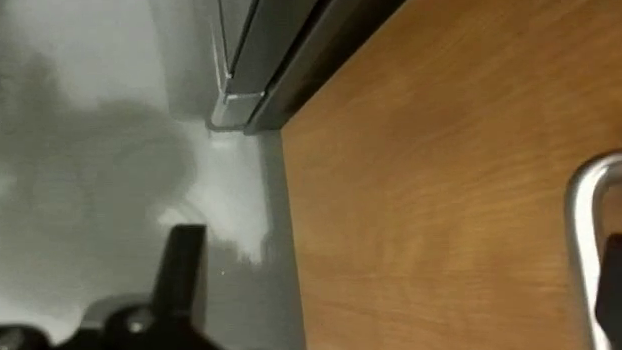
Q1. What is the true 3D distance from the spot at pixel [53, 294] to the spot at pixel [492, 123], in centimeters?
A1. 76.2 centimeters

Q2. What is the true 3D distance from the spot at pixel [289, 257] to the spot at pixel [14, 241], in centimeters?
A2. 36.6 centimeters

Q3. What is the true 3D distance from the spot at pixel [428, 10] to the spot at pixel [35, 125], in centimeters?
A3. 71.5 centimeters

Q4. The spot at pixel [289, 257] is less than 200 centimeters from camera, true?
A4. yes

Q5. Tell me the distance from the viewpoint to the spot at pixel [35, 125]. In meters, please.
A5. 0.966 meters

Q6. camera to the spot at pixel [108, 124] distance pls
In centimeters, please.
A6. 98.0 centimeters

